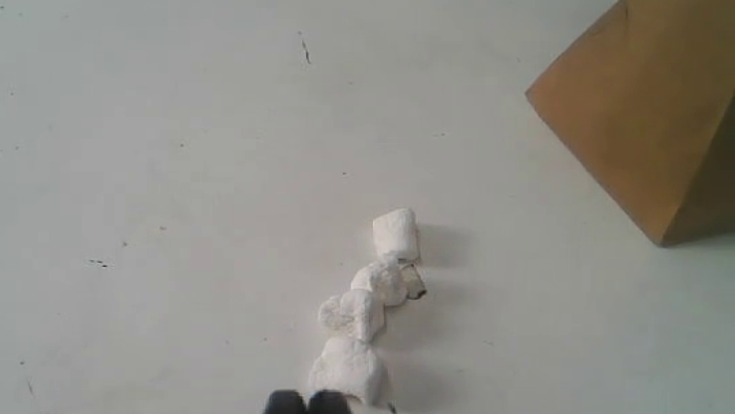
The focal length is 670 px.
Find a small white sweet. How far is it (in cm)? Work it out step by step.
Pixel: (349, 367)
Opposite edges: (314, 361), (382, 375)
Apparent size = sqrt((382 - 314)**2 + (375 - 361)**2) = 69 px
Real size ~ 2.8 cm
Depth = focal length * real size / apparent size = 670 * 2.8 / 69 = 27.2 cm
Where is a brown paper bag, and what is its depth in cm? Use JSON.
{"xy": [636, 97], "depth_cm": 33.0}
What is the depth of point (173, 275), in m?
0.305
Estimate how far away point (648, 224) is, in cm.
34.5
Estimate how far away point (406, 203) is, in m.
0.353
